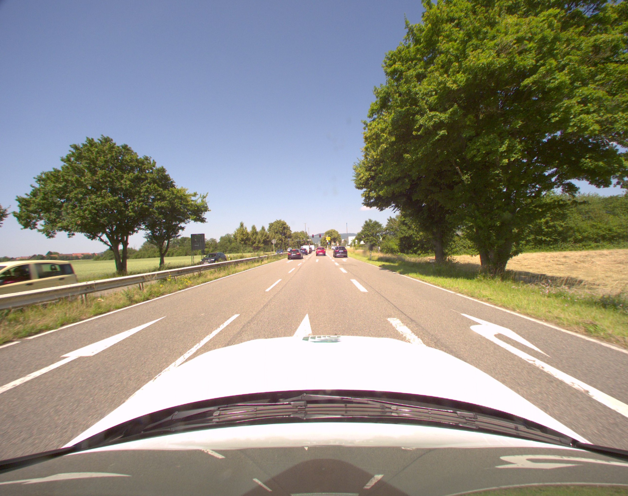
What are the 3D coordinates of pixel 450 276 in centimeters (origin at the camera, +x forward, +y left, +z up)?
(1108, -623, -138)

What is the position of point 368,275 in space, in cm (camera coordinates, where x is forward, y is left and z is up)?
(1233, -263, -149)

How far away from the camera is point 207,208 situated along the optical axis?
31.0 metres

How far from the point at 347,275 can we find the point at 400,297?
18.7 feet

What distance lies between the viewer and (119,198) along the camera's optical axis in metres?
21.8

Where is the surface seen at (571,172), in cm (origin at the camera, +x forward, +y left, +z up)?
(903, -973, 282)

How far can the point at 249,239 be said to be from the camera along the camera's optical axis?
64931 mm

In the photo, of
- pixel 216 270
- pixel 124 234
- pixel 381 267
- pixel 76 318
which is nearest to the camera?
pixel 76 318

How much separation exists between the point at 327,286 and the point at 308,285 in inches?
33.5

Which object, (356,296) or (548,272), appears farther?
(548,272)

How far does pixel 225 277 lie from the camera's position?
1257 cm

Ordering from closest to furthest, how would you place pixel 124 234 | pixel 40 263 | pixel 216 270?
pixel 40 263
pixel 216 270
pixel 124 234

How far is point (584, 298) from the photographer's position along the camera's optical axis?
5959mm

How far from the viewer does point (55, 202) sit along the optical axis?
19.5 meters

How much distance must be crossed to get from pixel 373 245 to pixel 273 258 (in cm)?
4177

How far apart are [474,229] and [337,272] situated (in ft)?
23.5

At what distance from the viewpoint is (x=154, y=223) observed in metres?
26.6

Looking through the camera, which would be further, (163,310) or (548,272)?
(548,272)

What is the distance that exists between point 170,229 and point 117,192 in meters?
6.48

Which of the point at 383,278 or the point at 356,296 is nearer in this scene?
the point at 356,296

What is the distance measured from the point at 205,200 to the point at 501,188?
30.8 metres

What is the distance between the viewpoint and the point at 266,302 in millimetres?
6553

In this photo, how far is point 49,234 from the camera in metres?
19.7
